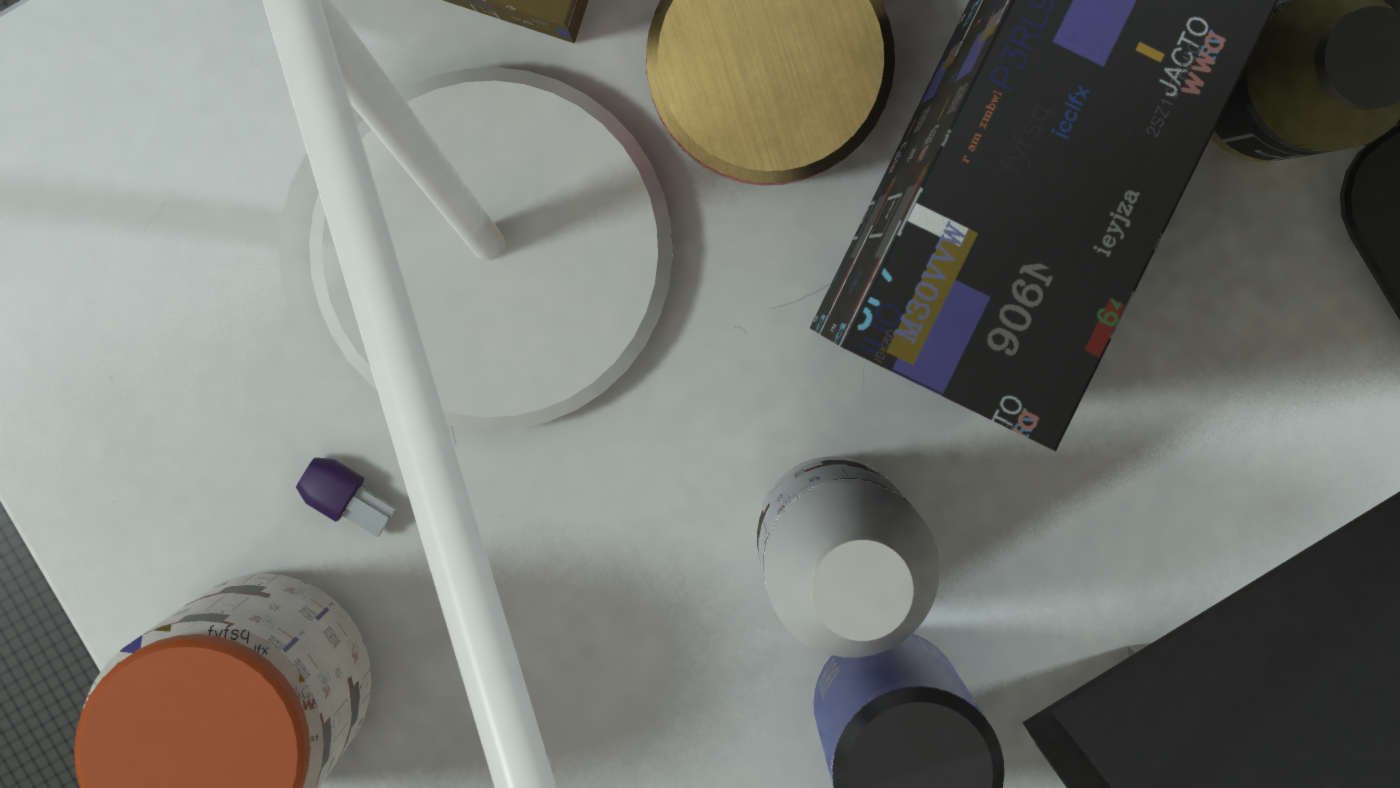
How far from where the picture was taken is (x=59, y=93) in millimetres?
932

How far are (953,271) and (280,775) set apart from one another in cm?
25.4

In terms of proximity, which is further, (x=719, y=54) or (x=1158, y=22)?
(x=719, y=54)

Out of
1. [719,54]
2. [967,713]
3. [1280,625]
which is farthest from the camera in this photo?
[719,54]

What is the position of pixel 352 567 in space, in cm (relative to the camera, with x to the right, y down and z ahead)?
(-12.4, 6.2, 94.1)

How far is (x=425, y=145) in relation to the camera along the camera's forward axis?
0.74 m

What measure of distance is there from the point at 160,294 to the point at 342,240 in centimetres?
39.4

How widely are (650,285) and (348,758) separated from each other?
20.2 centimetres

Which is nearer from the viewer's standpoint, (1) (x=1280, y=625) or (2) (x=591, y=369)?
(1) (x=1280, y=625)

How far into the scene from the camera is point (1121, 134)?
0.73 metres

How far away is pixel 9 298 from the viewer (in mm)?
936

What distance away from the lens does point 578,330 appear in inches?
36.18

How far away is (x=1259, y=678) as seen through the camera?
691mm

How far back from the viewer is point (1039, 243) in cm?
73.2

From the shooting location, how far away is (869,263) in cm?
78.8

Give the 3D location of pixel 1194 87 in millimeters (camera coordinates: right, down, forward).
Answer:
(137, -85, 730)

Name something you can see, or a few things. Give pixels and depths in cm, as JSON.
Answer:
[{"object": "can", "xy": [904, 722], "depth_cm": 80.9}]

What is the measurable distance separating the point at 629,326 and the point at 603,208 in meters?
0.04
